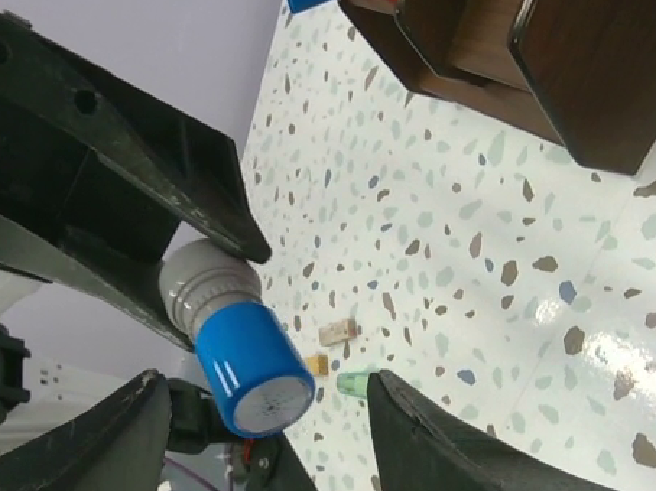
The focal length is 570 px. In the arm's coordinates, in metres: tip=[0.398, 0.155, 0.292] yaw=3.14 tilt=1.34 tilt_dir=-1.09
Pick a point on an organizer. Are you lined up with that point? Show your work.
Organizer: at (577, 46)
Spot straight below the gripper: (267, 373)
Offset right in the image: about -0.023 m (measured in the arm's xy plane; from this camera angle, the point appears right of the landing spot)
Offset up in the image: about 0.164 m
Image right, in the arm's axes = (cos(yaw), sin(yaw)) = (cos(3.14), sin(3.14)) = (-1.000, 0.002)
Image up, in the arm's axes = (-sin(yaw), cos(yaw)) = (-0.002, -1.000)
Move = offset right * image right + offset up * image up = -0.023 * (-1.000, 0.002) + 0.164 * (-0.002, -1.000) = (0.023, -0.164) m
Goal = tip + move = (0.398, 0.155) + (0.023, -0.164) = (0.421, -0.009) m
Length of the move = sqrt(0.023^2 + (-0.164)^2) = 0.166 m
Lined up (within 0.02 m)? 0.166 >= 0.02, so no
